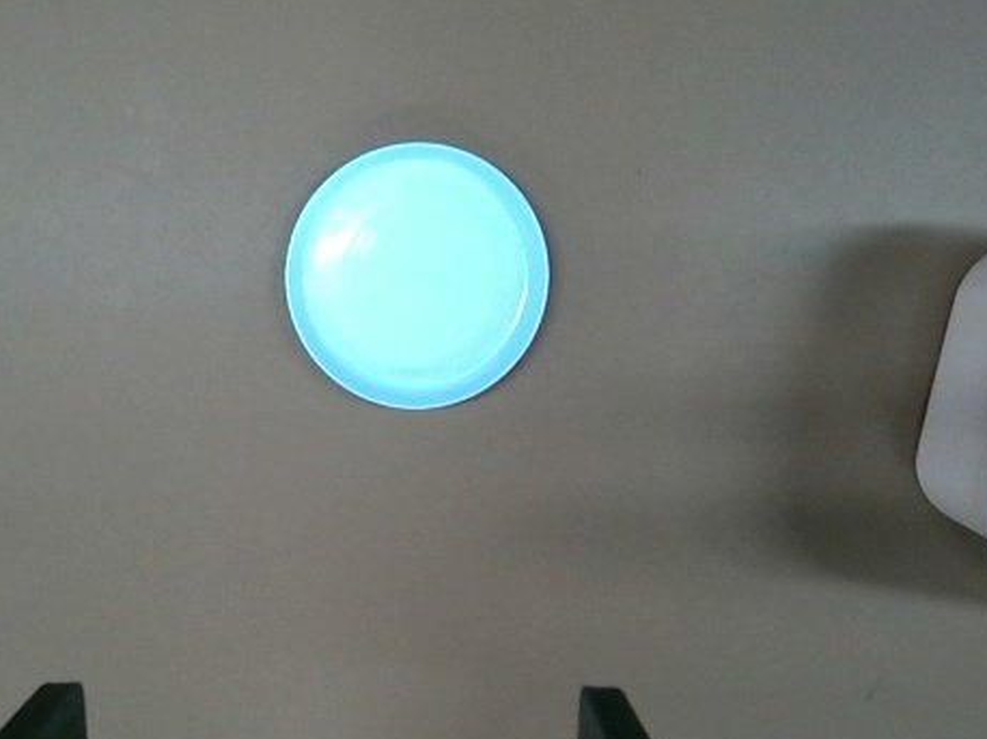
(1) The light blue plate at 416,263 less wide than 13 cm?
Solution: No
